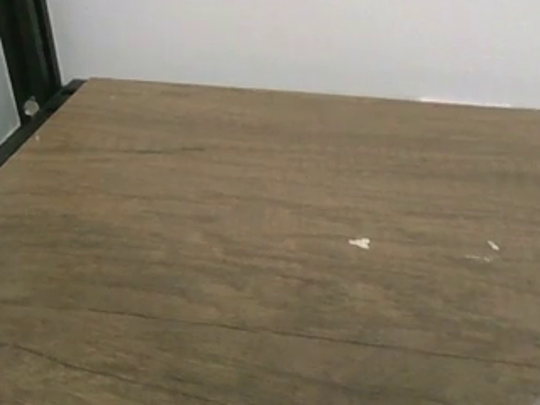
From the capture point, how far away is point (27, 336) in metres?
0.274

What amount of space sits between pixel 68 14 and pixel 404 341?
0.367 metres

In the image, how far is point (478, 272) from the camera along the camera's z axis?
0.307m

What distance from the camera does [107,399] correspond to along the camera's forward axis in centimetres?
24.7

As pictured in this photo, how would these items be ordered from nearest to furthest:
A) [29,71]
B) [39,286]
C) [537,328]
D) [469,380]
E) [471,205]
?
[469,380], [537,328], [39,286], [471,205], [29,71]

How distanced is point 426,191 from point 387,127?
0.246 feet

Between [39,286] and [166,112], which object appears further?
[166,112]

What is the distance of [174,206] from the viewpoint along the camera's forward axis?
1.160ft

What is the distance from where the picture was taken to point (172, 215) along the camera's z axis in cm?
34.8

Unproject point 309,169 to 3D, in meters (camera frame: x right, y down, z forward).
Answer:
(0.023, -0.019, 0.384)

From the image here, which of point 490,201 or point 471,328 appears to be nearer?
point 471,328

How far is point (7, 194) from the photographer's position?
0.364 meters

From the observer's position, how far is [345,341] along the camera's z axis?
272 mm

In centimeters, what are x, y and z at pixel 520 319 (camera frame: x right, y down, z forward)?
(10.5, 4.9, 28.1)

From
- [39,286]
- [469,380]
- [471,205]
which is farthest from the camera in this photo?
[471,205]

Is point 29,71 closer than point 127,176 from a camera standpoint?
No

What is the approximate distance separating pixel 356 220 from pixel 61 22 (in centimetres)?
30.0

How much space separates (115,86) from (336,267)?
25.5 cm

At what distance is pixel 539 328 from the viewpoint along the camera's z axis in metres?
0.277

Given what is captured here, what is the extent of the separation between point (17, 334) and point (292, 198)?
0.157 meters

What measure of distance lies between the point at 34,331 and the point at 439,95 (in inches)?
12.94

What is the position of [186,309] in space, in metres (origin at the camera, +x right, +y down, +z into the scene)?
(-0.037, 0.047, 0.288)

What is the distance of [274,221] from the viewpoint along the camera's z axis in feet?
1.118
